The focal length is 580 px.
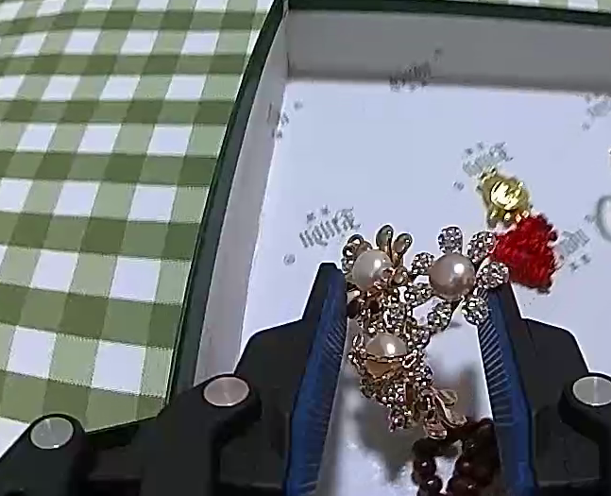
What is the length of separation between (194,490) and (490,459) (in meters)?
0.08

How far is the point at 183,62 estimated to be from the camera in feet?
0.75

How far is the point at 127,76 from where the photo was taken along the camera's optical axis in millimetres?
225

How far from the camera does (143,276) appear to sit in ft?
0.56

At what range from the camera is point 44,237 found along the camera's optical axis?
180mm

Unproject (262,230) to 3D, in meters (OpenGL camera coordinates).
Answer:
(-0.013, 0.005, -0.176)

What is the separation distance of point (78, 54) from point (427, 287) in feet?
0.63

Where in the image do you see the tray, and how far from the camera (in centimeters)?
(263, 96), 18.1 centimeters

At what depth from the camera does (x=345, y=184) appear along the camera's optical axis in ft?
0.60

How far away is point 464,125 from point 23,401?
17.0cm

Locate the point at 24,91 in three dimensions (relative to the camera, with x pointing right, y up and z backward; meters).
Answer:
(-0.123, 0.060, -0.223)

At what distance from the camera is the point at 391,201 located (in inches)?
7.06

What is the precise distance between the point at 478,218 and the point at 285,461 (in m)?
0.12

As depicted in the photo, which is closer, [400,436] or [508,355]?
[508,355]

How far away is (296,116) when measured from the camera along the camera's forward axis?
0.20m

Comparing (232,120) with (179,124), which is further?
(179,124)

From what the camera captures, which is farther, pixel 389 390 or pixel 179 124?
pixel 179 124

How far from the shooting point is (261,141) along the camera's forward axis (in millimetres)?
179
